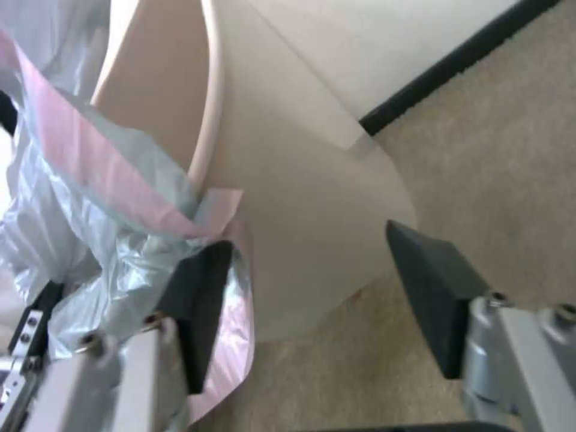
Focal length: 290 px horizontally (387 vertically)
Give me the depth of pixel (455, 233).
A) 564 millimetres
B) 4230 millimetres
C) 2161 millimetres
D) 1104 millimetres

A)

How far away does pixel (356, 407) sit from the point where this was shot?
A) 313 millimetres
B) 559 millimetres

B)

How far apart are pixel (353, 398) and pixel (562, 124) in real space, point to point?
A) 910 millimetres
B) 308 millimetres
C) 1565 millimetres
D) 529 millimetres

D)

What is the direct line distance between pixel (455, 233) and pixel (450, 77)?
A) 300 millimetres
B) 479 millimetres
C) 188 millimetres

A)

